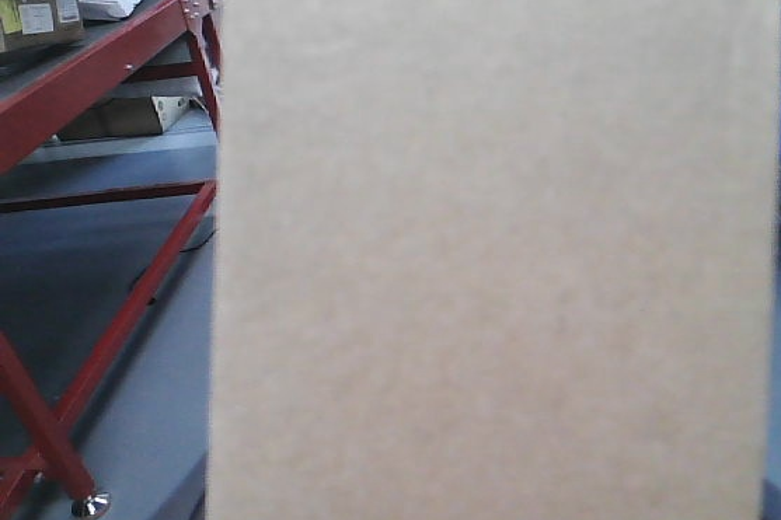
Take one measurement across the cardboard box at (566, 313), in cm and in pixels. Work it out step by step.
Physical span ≈ 5.4 cm
Opposite edges: (213, 301), (771, 320)
Span in pixels = √((771 − 213)² + (320 − 301)²) = 558 px
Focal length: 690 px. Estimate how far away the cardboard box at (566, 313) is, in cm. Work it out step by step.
Depth = focal length × physical span ÷ span in pixels = 690 × 5.4 ÷ 558 = 6.7 cm
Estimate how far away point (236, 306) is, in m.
0.068
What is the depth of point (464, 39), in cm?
6.6
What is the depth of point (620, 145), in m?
0.067
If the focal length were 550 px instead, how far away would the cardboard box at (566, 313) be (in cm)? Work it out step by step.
Depth = focal length × physical span ÷ span in pixels = 550 × 5.4 ÷ 558 = 5.3 cm
